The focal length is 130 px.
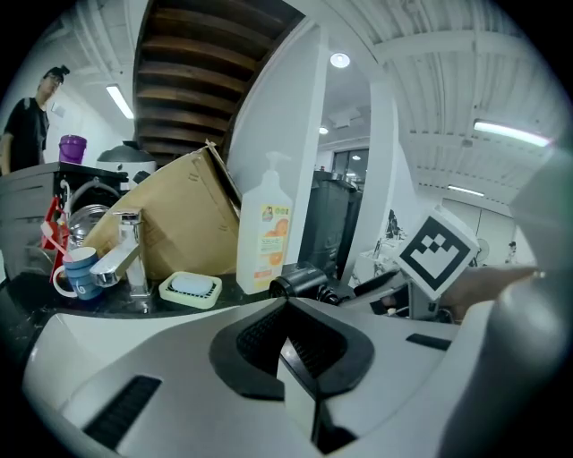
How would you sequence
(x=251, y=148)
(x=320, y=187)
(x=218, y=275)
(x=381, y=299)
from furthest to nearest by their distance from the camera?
(x=251, y=148), (x=320, y=187), (x=218, y=275), (x=381, y=299)

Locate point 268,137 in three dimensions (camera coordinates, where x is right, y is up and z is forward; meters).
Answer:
(-0.137, 0.733, 0.940)

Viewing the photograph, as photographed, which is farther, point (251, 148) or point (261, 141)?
point (251, 148)

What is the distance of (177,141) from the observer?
4.771 ft

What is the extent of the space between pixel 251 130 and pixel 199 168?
140.9cm

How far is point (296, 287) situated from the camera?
232 mm

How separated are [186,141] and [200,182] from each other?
85.23 inches

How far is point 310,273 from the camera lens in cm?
26.7

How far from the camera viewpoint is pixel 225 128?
1.47 metres

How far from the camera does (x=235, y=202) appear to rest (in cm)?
29.8

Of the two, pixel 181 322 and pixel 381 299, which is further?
pixel 181 322

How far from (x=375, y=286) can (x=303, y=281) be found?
134 mm

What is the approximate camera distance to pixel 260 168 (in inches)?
40.56

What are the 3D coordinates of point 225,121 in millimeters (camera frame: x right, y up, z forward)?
(-808, 1461, 1433)

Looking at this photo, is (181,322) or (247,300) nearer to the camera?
(181,322)

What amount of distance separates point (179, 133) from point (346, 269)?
8.925ft

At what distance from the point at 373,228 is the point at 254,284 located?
1.19 m

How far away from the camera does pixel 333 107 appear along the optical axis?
3.18 m

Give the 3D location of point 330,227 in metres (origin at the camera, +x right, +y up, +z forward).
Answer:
(0.346, 0.018, 1.005)

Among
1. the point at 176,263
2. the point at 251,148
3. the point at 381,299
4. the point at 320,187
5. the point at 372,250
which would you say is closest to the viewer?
the point at 381,299

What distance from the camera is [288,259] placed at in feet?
2.56

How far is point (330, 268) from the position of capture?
1175 millimetres

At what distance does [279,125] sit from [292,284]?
1.02 m
